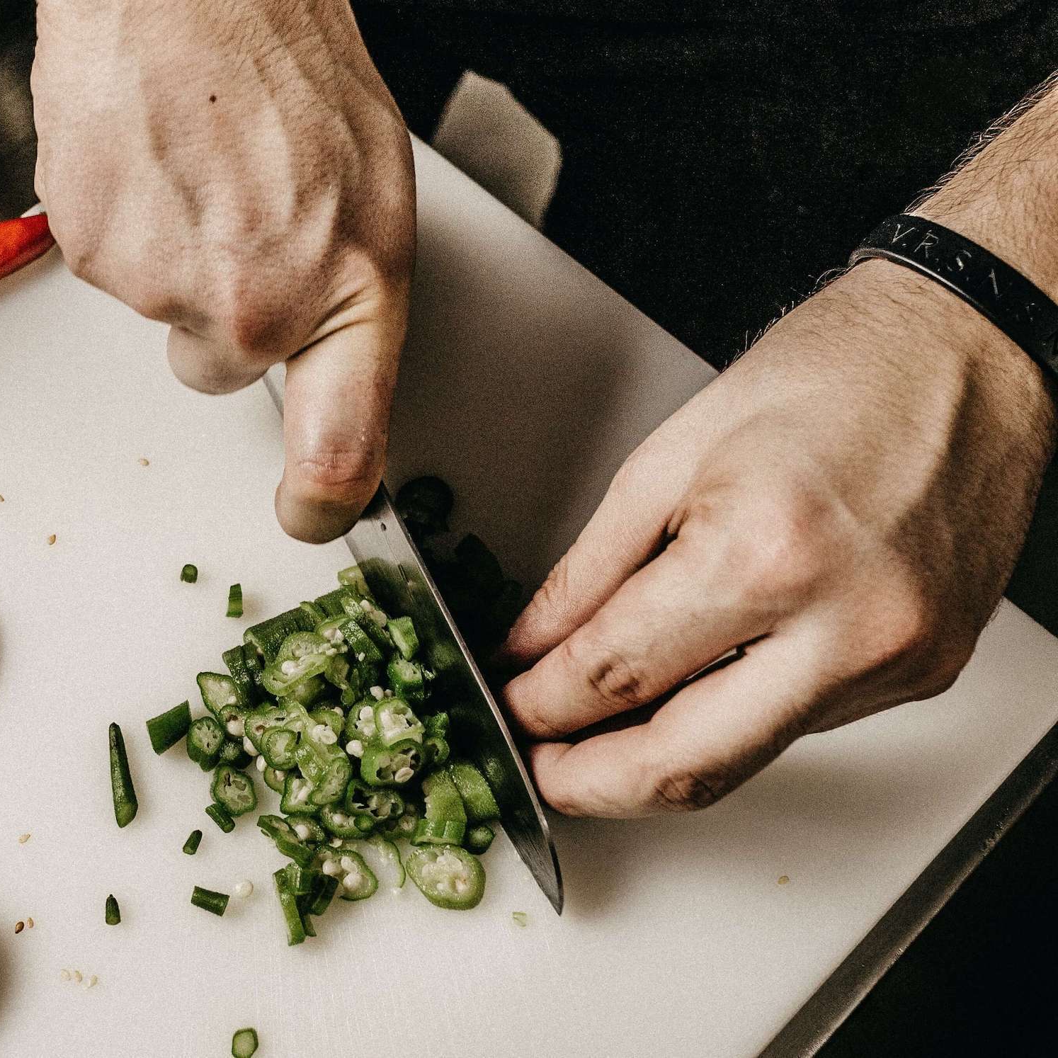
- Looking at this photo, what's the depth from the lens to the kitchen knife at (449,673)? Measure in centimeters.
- Maybe 37 centimeters.
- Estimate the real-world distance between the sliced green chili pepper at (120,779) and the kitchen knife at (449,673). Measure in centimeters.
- 10 centimeters or so.
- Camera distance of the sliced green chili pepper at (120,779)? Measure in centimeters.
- 39 centimeters from the camera.
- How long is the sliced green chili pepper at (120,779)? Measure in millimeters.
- close to 28 millimeters
